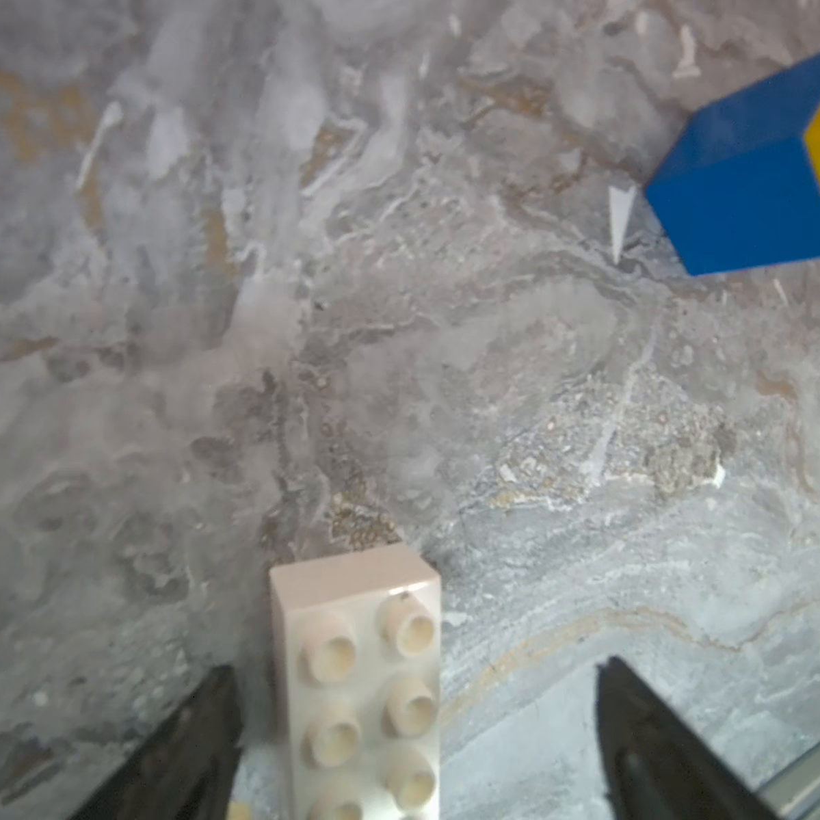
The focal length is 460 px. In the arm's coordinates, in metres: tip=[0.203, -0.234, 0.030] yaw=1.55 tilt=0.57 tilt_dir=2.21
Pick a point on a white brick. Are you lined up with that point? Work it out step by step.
White brick: pixel (360, 680)
Where the gripper would land: (417, 678)
Error right in the image: about -0.012 m
Error up in the image: about 0.001 m
Image right, in the arm's axes = (cos(yaw), sin(yaw)) = (cos(1.55), sin(1.55)) = (0.021, 1.000)
Image up, in the arm's axes = (-sin(yaw), cos(yaw)) = (-1.000, 0.021)
Move = error right * image right + error up * image up = -0.012 * (0.021, 1.000) + 0.001 * (-1.000, 0.021) = (-0.001, -0.012) m
Target = tip + move = (0.203, -0.234) + (-0.001, -0.012) = (0.202, -0.246) m
Length of the move = sqrt((-0.001)^2 + (-0.012)^2) = 0.012 m
Lined up (within 0.02 m)? 0.012 < 0.02, so yes
